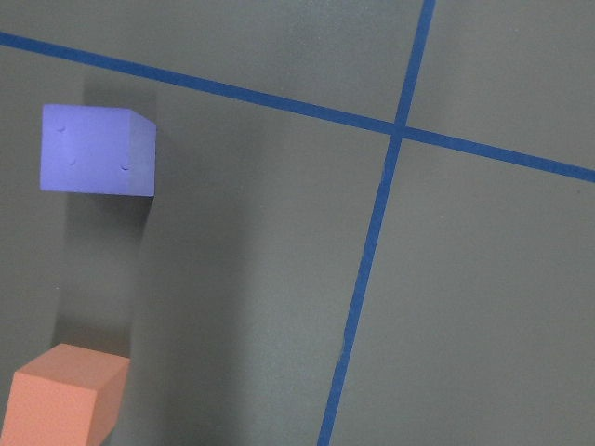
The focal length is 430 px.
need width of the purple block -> ~8.0 cm
